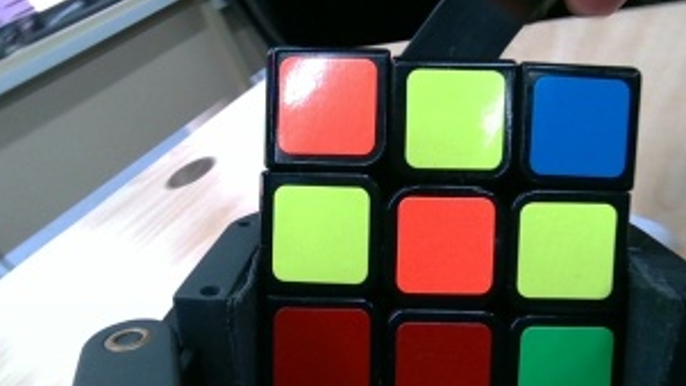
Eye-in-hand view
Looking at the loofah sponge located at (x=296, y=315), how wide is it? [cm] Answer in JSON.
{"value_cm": null}

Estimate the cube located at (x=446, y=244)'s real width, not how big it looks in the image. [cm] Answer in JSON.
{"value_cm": 1.6}

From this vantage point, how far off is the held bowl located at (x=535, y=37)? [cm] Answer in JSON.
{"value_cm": null}

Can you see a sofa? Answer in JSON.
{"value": false}

